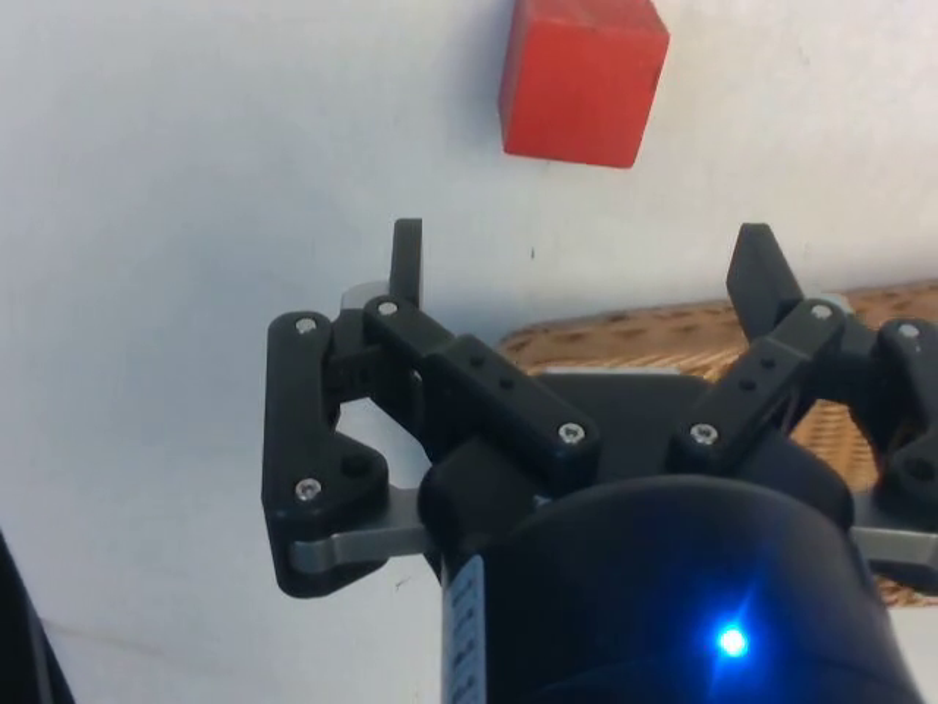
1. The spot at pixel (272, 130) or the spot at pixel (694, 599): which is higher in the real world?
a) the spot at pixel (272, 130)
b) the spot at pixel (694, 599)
b
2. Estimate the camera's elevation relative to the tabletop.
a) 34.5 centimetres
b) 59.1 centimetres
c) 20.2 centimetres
a
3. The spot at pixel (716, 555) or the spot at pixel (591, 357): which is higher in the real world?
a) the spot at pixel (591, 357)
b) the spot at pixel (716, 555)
b
